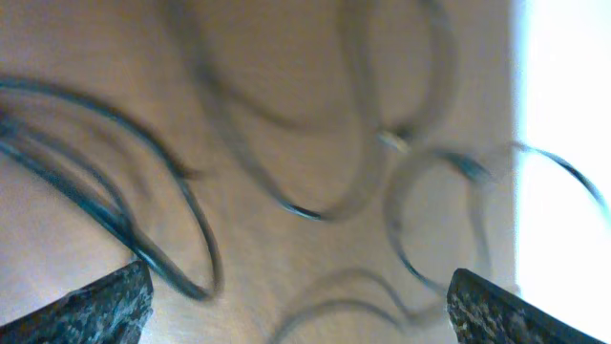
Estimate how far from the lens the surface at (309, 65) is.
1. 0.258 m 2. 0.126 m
1. 0.258 m
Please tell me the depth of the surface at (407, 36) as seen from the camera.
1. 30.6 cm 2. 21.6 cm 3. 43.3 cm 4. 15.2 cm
1. 30.6 cm
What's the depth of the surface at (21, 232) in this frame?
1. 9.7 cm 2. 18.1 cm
2. 18.1 cm
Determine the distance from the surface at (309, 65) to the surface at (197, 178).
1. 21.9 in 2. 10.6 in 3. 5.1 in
3. 5.1 in
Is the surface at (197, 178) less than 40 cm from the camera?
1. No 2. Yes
2. Yes
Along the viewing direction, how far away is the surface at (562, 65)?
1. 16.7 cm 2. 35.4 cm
2. 35.4 cm
